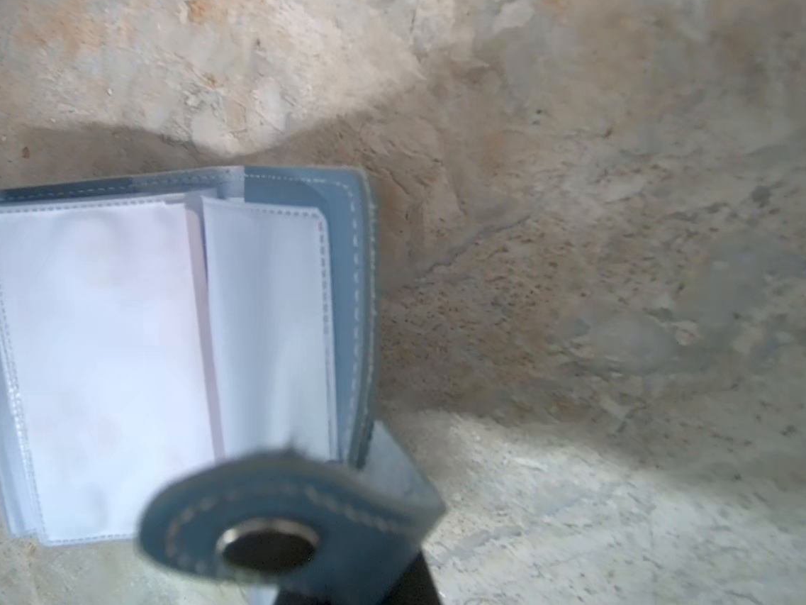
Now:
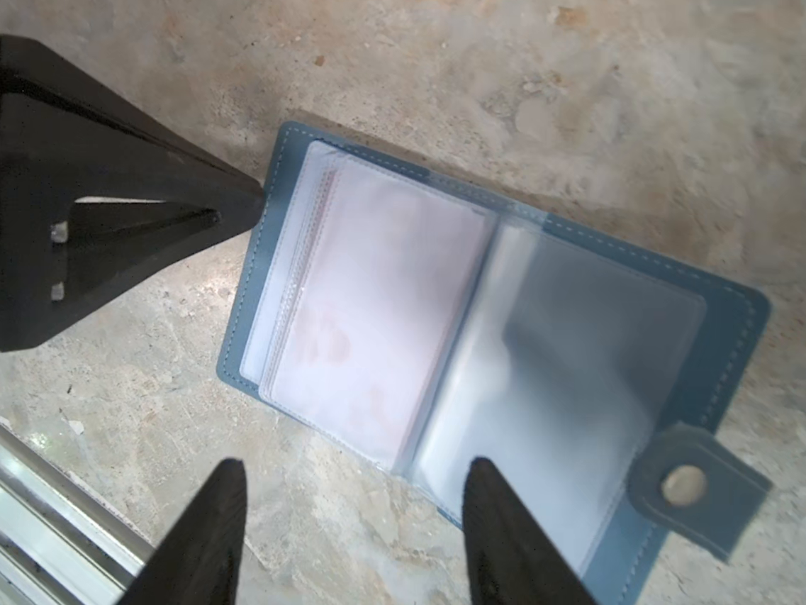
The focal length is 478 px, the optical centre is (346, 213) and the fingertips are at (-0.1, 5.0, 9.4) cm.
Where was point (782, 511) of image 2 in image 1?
[624, 509]
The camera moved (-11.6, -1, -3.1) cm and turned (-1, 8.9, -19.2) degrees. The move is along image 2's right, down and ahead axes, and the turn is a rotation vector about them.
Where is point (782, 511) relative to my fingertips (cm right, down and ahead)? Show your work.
In image 1: (624, 509)
Lens distortion: small
Corrected for the turn = (624, 509) rotated by (1, -8.9, 19.2) degrees = (431, 539)
Parallax in x = 431 - 782 = -351 px
Pixels from centre = 431 - 346 = 85 px
Depth = (focal length · move right - pixels from centre · move ahead) / parallax = (478 · (-11.6) - 85 · (-3.1)) / (-351) = (-5544.8 - (-263.5)) / (-351) = -5281.3 / (-351) = 15.0 cm
Right of the camera ≈ 13.8 cm
Down from the camera ≈ 8.7 cm
From the fingertips = (right, down, depth) - fingertips = (13.8, 8.7, 15.0) - (-0.1, 5.0, 9.4) = (13.9, 3.7, 5.6) cm
Between the fingers? no
